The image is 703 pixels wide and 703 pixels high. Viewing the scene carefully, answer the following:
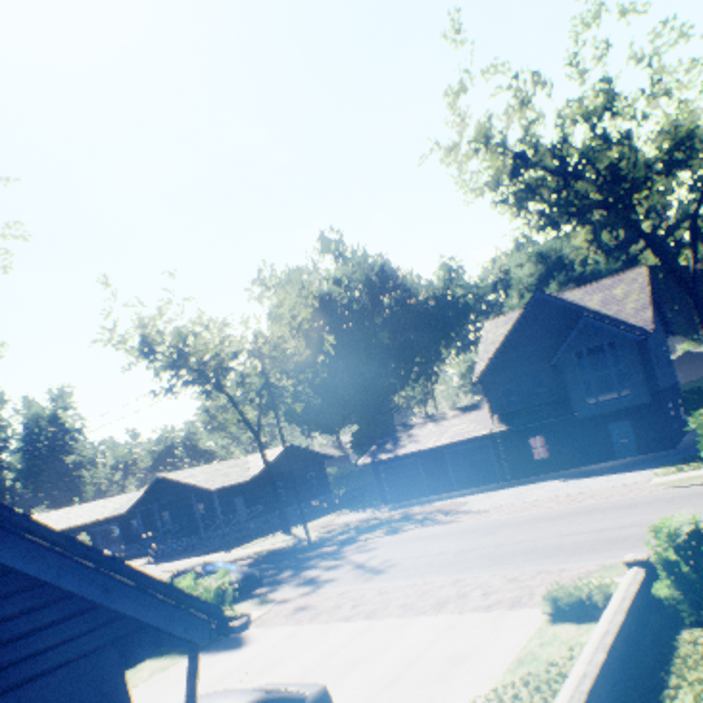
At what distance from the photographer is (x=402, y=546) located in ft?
84.0

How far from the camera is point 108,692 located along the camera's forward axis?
180 inches

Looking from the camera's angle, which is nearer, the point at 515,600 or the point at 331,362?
the point at 515,600

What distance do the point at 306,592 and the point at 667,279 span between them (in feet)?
194

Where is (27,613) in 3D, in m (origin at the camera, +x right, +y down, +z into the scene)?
(-2.40, 1.95, 4.32)

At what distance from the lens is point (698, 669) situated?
8.59 metres

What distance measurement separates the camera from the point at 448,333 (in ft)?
243

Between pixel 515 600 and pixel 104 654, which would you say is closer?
pixel 104 654

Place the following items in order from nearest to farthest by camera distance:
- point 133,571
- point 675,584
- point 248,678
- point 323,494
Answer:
1. point 133,571
2. point 675,584
3. point 248,678
4. point 323,494

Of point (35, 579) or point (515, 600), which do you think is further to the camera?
point (515, 600)

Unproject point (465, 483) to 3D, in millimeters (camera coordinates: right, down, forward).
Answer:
(7952, 9271, 41648)

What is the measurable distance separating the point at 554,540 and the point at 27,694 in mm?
18226

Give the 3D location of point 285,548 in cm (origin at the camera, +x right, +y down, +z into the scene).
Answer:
(-383, 1153, 3437)

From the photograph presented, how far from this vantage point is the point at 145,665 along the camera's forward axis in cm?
1687

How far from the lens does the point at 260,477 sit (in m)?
52.5

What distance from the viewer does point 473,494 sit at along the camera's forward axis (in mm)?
37713

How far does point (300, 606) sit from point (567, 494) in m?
15.1

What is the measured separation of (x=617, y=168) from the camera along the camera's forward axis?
2606cm

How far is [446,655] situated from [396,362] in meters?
64.1

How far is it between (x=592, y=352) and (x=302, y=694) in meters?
42.9

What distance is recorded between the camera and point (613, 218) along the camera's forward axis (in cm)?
2514

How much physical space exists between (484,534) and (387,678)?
13.1 metres

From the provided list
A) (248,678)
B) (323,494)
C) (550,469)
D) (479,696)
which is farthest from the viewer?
(323,494)
